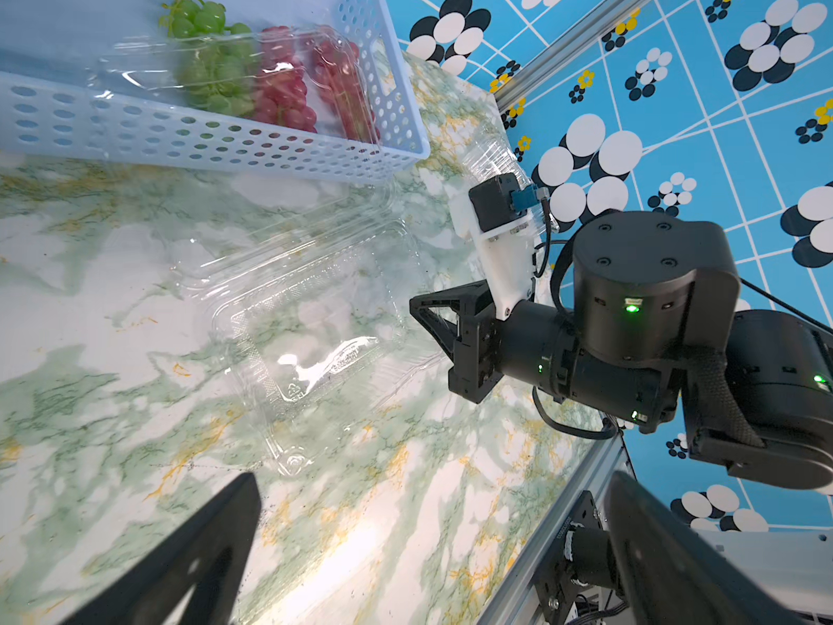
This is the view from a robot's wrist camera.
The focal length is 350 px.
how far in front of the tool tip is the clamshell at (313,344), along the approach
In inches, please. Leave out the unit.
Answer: 8.4
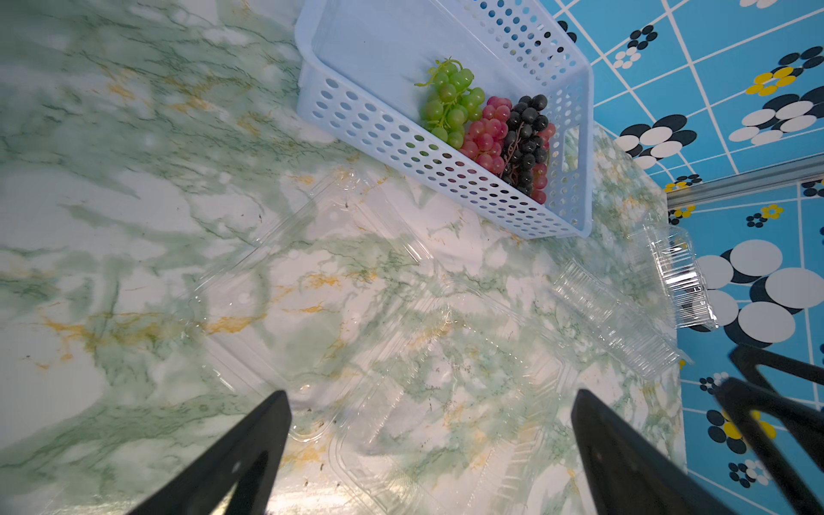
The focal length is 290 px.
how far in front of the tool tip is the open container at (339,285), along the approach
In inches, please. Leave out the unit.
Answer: 5.9
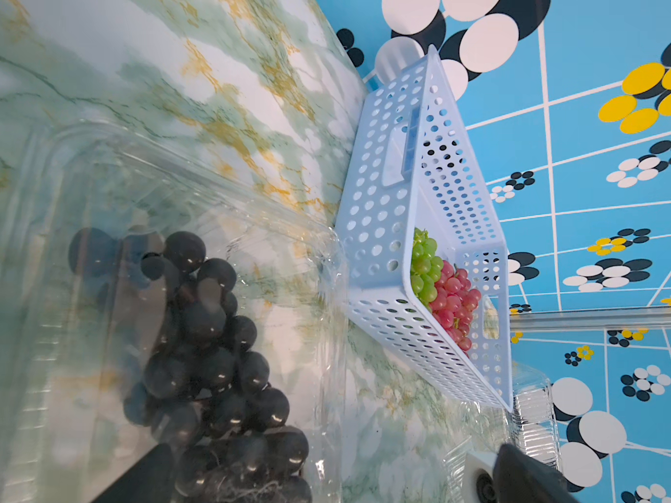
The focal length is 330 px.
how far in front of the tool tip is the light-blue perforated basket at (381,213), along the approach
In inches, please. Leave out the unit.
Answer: 7.3
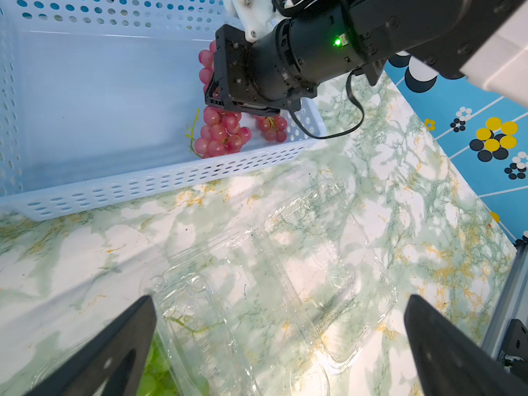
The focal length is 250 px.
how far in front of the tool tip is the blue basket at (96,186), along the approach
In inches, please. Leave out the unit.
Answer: 5.1
